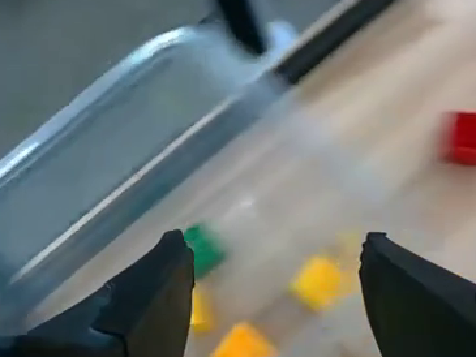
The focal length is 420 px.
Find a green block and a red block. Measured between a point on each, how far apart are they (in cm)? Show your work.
Green block: pixel (208, 250), depth ≈ 32.4 cm
Red block: pixel (468, 141), depth ≈ 29.4 cm
Difference in the image plane ≈ 20.2 cm
Depth difference = 32.4 - 29.4 = 3.0 cm
Distance = √(difference in the image plane² + depth difference²) = √(20.2² + 3.0²) = 20.4 cm
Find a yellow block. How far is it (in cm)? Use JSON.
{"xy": [243, 355], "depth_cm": 27.7}
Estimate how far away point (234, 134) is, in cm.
37.9
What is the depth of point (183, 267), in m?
0.087
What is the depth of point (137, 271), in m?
0.081
